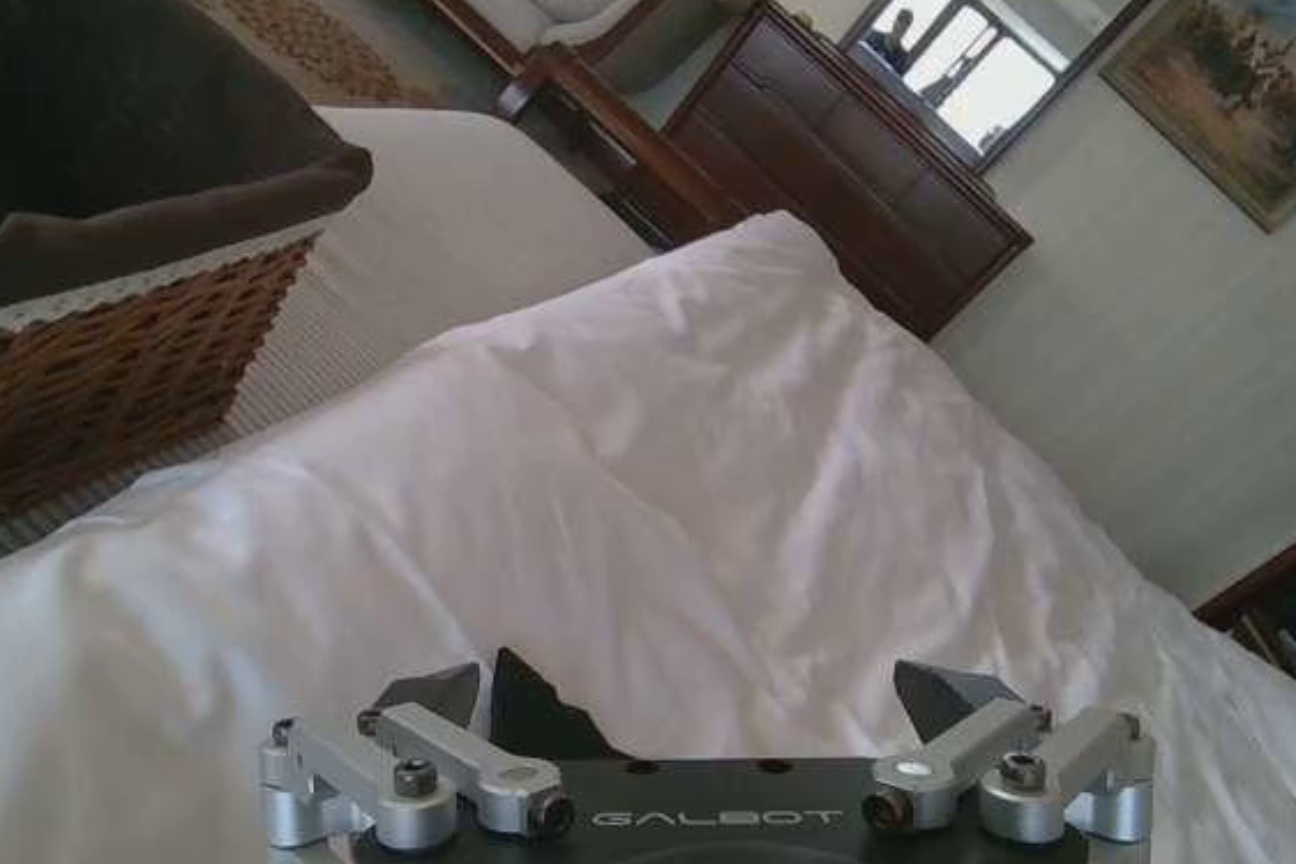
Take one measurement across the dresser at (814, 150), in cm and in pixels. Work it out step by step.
Actual span ≈ 113.3 cm
Opposite edges: (714, 60), (974, 295)
Span in pixels = √((974 − 714)² + (295 − 60)²) = 350 px
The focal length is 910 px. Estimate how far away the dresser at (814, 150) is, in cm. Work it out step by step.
Distance from the camera = focal length × actual span ÷ span in pixels = 910 × 113.3 ÷ 350 = 294.6 cm
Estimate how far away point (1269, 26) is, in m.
2.870
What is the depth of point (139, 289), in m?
0.394
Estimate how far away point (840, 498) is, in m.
0.786
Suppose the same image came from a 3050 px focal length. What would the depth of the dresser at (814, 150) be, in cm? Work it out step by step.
Distance from the camera = focal length × actual span ÷ span in pixels = 3050 × 113.3 ÷ 350 = 987.3 cm
